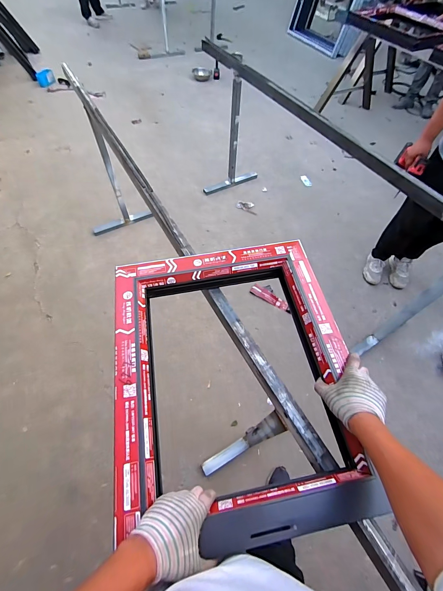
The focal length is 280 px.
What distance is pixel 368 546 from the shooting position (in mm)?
527

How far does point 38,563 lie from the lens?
1.152 meters

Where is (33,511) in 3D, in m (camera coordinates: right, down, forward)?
(-0.816, 0.936, 1.200)

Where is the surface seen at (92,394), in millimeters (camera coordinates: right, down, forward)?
(-692, 532, 1490)

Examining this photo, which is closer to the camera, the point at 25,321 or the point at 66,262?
the point at 25,321

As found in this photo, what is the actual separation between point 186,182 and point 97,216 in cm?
76.0

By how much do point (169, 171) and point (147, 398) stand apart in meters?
2.054

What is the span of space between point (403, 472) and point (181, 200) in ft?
7.304

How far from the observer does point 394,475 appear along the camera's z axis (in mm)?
397

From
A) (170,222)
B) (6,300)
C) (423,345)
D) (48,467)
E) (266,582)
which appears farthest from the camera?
(6,300)

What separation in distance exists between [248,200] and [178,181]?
0.601 meters

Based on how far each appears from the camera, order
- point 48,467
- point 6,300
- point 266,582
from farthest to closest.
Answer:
1. point 6,300
2. point 48,467
3. point 266,582

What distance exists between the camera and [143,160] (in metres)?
2.255

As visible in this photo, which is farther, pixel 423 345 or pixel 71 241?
pixel 71 241

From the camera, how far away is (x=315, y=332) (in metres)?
0.653

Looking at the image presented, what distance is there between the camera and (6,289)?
1809 mm

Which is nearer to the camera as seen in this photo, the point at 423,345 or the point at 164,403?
the point at 164,403

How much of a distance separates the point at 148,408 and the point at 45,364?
3.903 ft

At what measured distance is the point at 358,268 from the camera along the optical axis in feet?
6.232

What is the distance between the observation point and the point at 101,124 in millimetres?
1227

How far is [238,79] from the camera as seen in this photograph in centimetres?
172.5

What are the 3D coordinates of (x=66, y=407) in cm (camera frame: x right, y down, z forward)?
(-77.8, 55.9, 138.5)

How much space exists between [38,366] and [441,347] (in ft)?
7.357
